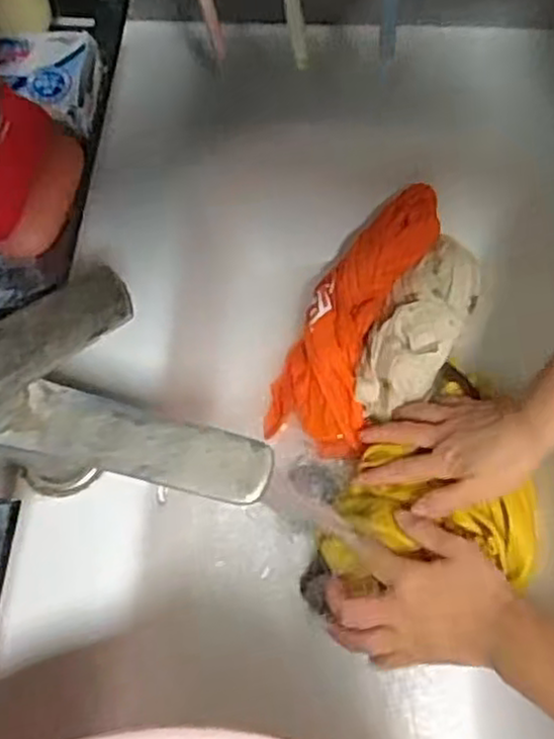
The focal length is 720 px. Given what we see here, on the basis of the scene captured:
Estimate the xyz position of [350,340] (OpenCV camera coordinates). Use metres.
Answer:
(0.069, -0.029, 0.636)

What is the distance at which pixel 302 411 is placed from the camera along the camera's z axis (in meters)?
0.657

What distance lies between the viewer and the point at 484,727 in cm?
53.9

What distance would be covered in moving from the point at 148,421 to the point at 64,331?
0.071 m

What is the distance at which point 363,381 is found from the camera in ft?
2.062

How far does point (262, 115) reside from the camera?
67.5cm

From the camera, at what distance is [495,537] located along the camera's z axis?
53.8 centimetres

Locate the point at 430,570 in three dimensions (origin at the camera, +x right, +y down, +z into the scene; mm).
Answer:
(109, 136, 503)

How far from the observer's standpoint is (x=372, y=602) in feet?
1.684

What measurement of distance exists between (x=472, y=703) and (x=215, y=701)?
0.446 metres

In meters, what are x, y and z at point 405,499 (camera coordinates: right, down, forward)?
(0.106, 0.100, 0.575)

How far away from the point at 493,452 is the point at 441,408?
0.278 ft

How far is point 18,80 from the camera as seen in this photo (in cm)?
42.9

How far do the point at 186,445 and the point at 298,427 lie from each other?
261 mm

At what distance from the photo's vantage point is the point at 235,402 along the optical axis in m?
0.685

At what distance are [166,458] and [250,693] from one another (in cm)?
62.5

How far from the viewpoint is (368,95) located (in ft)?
2.197
